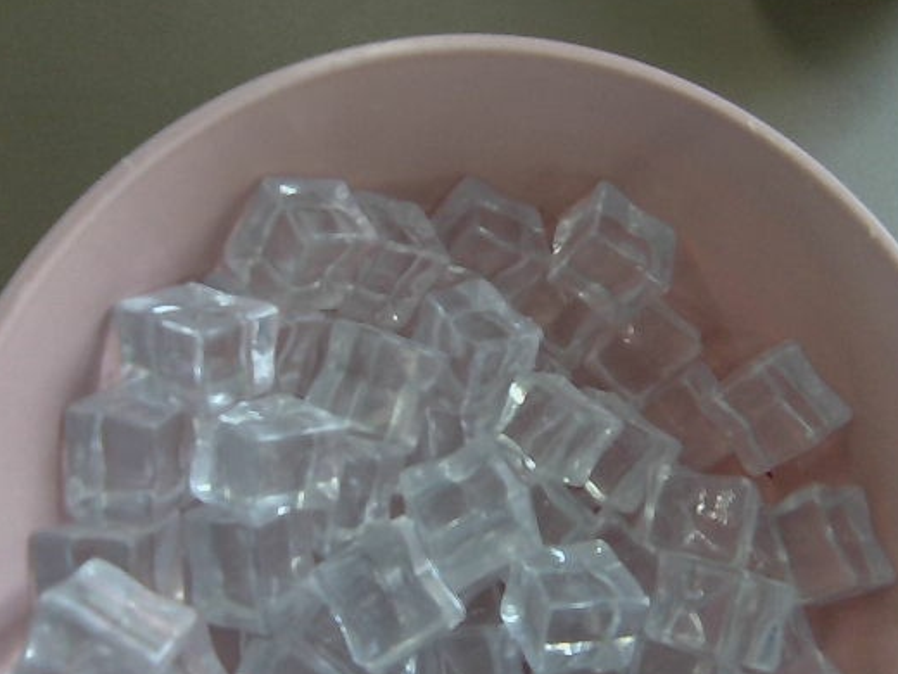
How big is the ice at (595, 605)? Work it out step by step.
True span ≈ 3.2 cm
Edges: (501, 614), (647, 601)
Span in pixels = √((647 - 501)² + (614 - 601)²) = 147 px
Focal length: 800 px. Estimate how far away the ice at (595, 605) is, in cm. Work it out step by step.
Distance = focal length · true span / span in pixels = 800 · 3.2 / 147 = 17.4 cm
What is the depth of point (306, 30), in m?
0.252
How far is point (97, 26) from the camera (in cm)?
23.7
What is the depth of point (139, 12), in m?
0.241
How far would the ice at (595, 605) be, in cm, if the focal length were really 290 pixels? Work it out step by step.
Distance = focal length · true span / span in pixels = 290 · 3.2 / 147 = 6.3 cm
